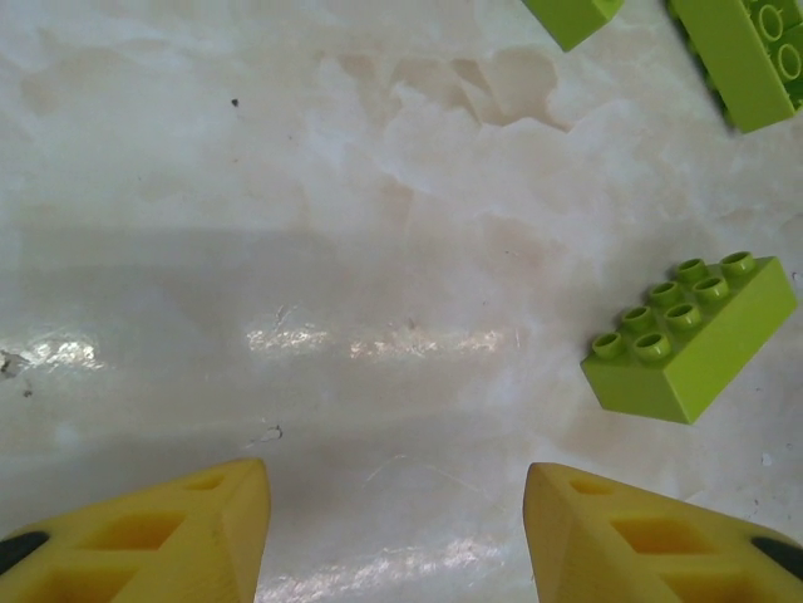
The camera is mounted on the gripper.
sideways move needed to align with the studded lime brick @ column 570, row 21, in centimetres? 5.6 centimetres to the right
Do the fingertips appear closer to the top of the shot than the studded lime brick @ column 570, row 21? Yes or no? no
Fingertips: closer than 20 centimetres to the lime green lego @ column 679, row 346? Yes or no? yes
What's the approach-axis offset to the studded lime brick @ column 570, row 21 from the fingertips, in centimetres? 11.3 centimetres
